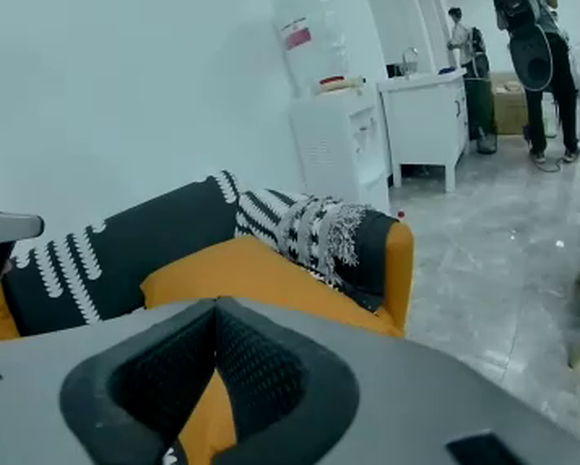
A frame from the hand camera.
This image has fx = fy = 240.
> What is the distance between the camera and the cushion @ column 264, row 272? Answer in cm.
56.8cm
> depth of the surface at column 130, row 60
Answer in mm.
564mm
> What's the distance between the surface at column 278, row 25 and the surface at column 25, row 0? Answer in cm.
100.1cm
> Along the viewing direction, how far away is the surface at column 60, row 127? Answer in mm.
482mm
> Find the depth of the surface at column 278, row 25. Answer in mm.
847mm
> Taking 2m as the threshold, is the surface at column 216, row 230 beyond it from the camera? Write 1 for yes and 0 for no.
0
